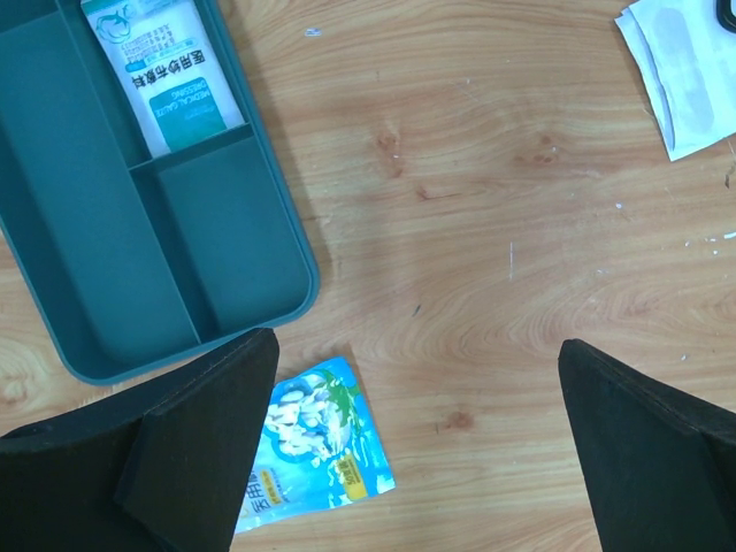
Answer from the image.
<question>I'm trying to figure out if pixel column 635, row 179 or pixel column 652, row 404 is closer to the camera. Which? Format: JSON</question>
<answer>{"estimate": "pixel column 652, row 404"}</answer>
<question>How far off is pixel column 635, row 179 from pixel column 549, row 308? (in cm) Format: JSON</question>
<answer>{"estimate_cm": 9.1}</answer>
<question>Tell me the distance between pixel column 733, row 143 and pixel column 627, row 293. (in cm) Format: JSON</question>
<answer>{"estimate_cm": 10.6}</answer>
